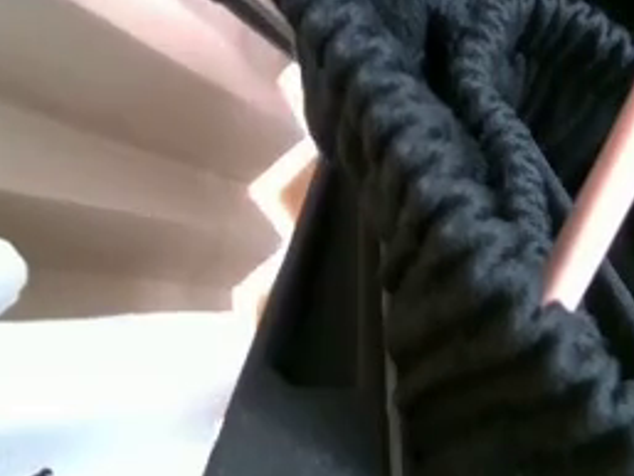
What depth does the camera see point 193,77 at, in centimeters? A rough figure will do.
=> 101 centimeters.
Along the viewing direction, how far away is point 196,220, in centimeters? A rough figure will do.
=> 108 centimeters.
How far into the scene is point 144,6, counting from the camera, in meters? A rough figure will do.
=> 0.91 meters.
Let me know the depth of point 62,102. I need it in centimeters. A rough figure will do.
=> 82 centimeters.
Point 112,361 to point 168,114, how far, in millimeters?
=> 353 millimeters.
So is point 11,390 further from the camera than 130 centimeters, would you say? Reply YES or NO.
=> NO.
